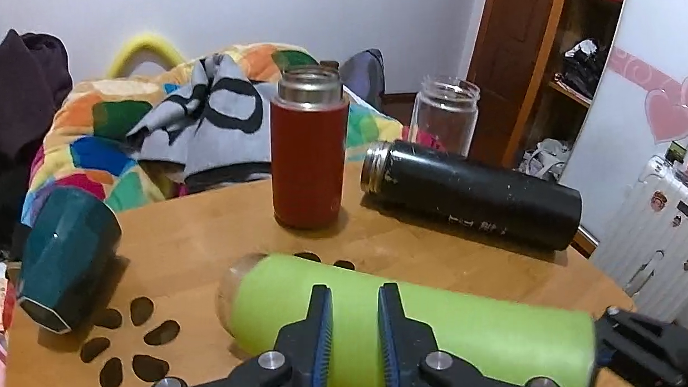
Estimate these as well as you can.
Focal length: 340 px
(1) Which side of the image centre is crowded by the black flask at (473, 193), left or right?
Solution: right
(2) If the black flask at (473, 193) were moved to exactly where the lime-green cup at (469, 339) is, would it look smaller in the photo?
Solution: no
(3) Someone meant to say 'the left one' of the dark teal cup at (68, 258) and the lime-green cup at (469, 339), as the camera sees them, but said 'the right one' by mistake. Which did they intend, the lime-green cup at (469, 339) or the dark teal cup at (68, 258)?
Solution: the dark teal cup
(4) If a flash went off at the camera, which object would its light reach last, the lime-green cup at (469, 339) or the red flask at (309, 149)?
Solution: the red flask
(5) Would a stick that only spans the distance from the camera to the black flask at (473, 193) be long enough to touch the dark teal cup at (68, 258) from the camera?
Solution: yes
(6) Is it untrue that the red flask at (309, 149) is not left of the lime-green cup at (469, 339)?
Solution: yes
